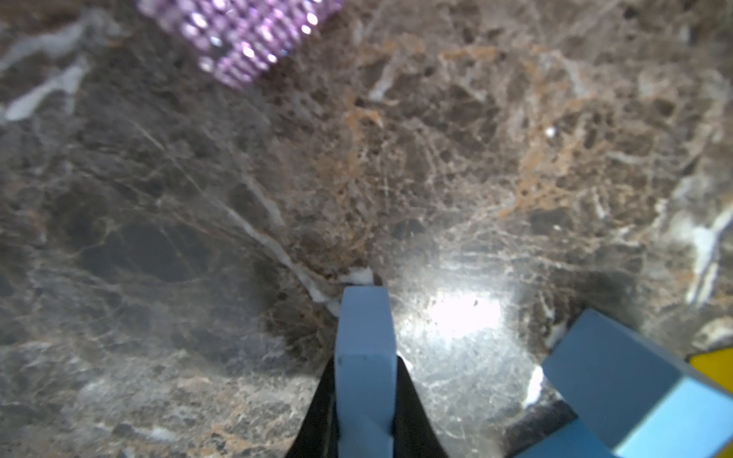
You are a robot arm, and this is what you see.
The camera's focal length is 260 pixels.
The Euclidean distance from the blue block at (364, 325) to the spot at pixel (436, 29) measures 7.7 centimeters.
The camera sees the blue block at (364, 325) at a depth of 7.2 centimeters.
In camera coordinates, the spot at pixel (461, 306) has a depth of 9.1 centimeters.
The distance from the camera to the spot at pixel (88, 16) comes out to 6.3 centimeters.
Measured point to point, the spot at pixel (512, 374) and the spot at pixel (331, 289) are 7.9 centimeters apart.
